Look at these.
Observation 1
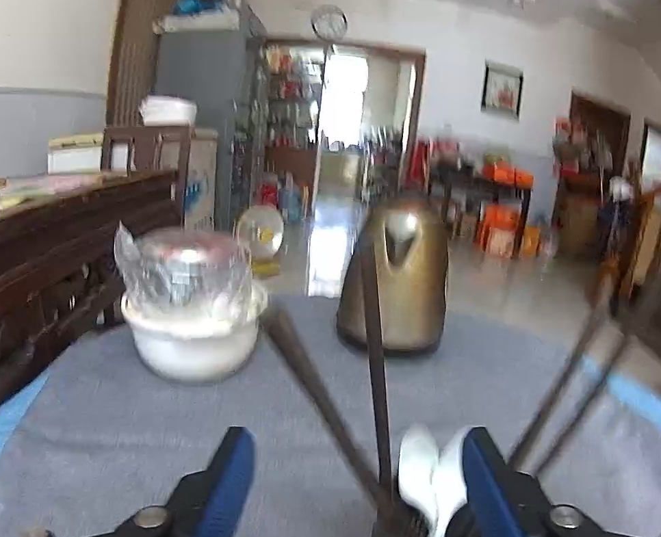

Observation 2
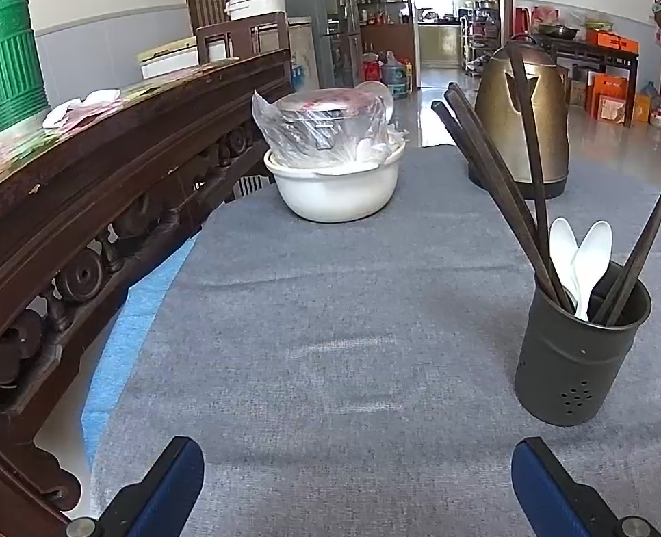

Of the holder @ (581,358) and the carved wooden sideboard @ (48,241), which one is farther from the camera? The carved wooden sideboard
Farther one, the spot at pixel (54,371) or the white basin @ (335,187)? The white basin @ (335,187)
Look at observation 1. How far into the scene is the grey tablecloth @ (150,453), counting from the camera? Approximately 1.1 feet
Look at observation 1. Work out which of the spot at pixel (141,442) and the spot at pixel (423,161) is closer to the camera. The spot at pixel (141,442)
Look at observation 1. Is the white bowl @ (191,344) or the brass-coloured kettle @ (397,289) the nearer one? The white bowl
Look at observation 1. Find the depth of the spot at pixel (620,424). Approximately 1.4 feet
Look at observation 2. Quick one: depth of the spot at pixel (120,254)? Approximately 1.5 feet
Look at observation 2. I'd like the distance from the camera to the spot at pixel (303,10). Approximately 8.1 feet
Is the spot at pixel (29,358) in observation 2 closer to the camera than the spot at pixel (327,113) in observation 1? Yes
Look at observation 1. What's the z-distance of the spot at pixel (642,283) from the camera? Approximately 8.4 feet
